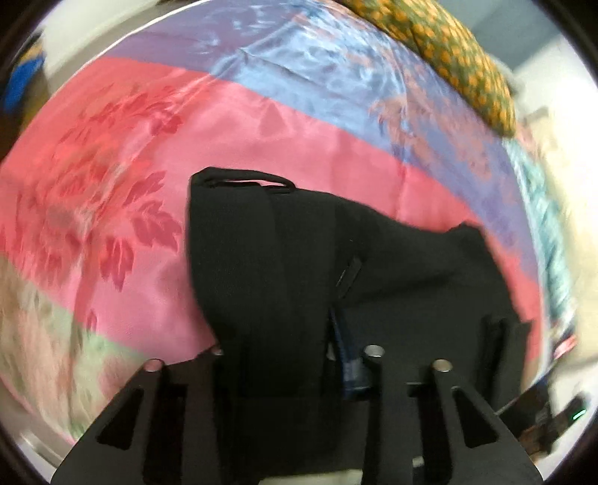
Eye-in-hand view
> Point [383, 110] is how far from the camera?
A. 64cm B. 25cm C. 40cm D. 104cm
B
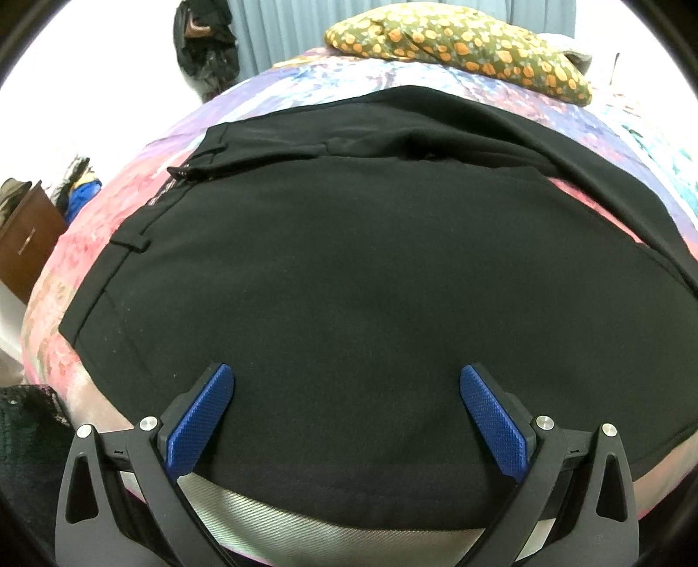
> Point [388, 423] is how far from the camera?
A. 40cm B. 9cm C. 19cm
B
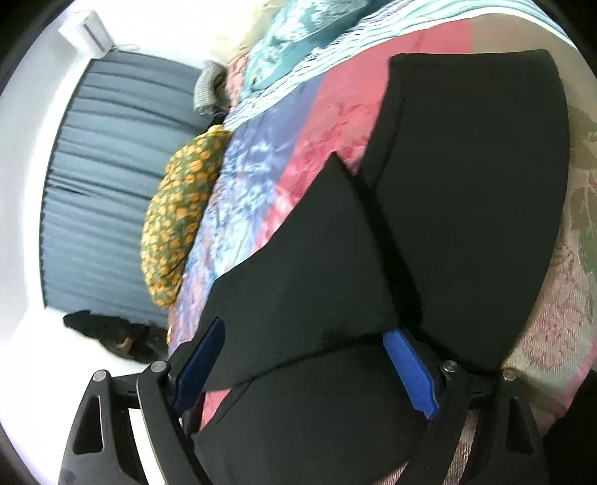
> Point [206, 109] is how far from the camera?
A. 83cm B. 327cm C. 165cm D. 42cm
C
